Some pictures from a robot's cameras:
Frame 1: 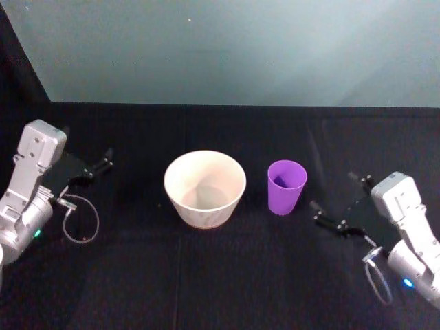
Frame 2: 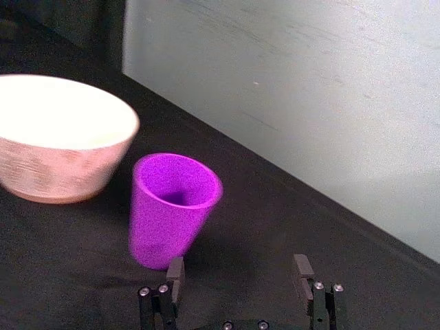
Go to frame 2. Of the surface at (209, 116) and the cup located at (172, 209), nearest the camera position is the cup located at (172, 209).
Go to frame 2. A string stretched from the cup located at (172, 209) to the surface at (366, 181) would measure 65.1 cm.
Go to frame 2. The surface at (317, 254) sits 32.5 cm from the camera.
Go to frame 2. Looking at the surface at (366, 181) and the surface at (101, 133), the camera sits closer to the surface at (101, 133).
